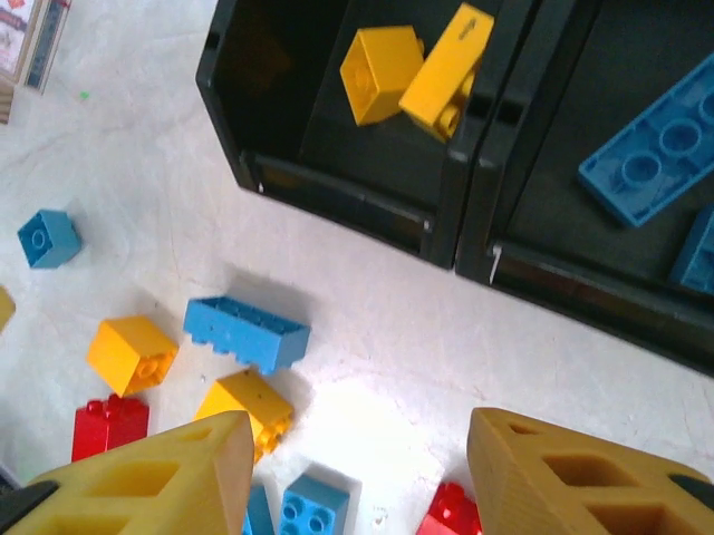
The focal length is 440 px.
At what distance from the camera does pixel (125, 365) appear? 0.265 m
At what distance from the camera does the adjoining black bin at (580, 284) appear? 0.157 m
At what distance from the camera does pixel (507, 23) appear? 0.133 m
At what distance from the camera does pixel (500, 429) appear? 0.078 m
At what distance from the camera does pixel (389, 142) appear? 0.227 m
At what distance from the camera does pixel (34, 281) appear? 0.346 m
